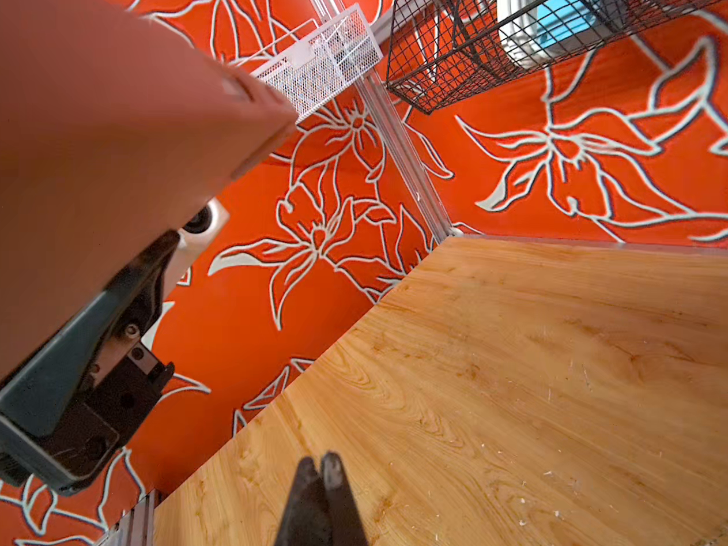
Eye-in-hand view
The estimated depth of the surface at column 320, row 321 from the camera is 77.7 cm.
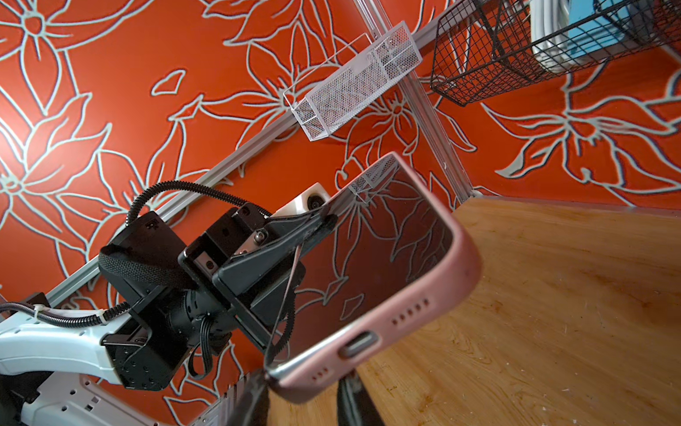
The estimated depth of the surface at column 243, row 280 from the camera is 18.8 cm.
